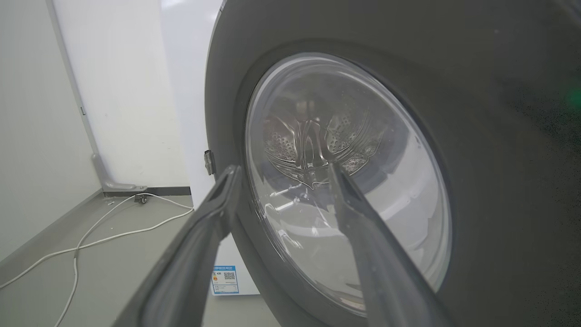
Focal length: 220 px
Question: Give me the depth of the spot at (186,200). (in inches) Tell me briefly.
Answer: The spot at (186,200) has a depth from the camera of 44.5 inches.

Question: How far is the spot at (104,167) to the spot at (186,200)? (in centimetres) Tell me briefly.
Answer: The spot at (104,167) and the spot at (186,200) sit about 43.1 centimetres from each other.

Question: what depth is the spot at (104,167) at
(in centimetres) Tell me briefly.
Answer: Measured from the camera, the spot at (104,167) is 108.3 centimetres away.

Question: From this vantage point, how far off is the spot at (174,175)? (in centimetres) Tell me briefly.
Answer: From the lens, the spot at (174,175) is about 112.3 centimetres away.

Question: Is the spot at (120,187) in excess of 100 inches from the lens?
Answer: nope

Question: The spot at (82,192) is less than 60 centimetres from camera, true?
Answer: nope

